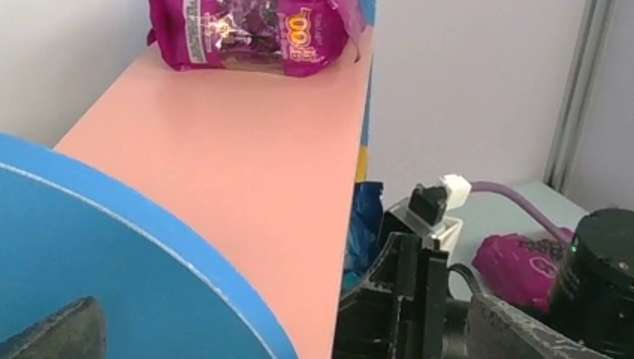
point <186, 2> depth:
49.4 centimeters
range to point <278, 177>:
38.9 centimeters
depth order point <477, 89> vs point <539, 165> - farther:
point <539, 165>
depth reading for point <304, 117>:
45.9 centimeters
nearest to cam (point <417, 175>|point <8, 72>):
point <8, 72>
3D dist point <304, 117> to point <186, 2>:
13.2 centimeters
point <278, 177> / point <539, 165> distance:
87.9 centimeters
